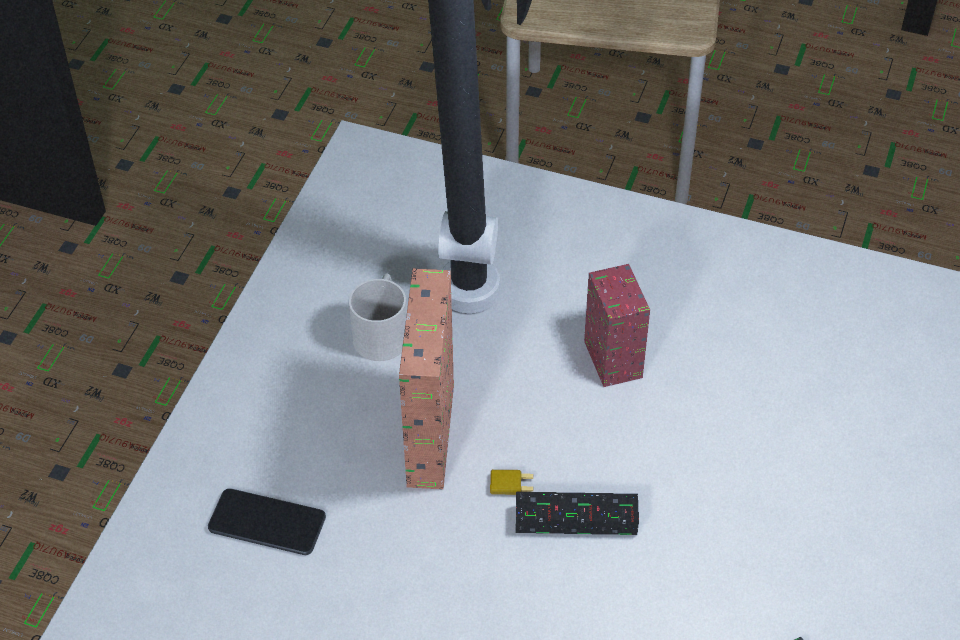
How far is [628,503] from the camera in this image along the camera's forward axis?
2.410m

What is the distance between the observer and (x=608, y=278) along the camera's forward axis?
2.513m

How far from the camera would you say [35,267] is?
3.657 meters

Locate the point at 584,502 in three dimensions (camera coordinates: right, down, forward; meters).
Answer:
(0.148, 0.259, 2.411)

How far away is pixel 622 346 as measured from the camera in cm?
252.3

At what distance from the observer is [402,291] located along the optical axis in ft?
8.498

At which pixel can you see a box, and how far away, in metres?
[427, 378], 2.270 metres

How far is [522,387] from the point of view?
8.498ft

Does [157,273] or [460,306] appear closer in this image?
[460,306]

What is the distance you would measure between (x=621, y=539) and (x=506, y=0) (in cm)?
146.8

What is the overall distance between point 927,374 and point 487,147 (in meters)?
1.522

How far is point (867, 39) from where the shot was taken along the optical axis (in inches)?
161.94

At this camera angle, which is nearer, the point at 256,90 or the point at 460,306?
the point at 460,306

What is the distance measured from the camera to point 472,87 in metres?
2.260

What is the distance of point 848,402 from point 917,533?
24.2 centimetres

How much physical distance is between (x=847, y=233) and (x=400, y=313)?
147.8 cm

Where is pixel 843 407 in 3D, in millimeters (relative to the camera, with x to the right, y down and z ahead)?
(548, 132, 2563)

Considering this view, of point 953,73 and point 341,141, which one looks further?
point 953,73
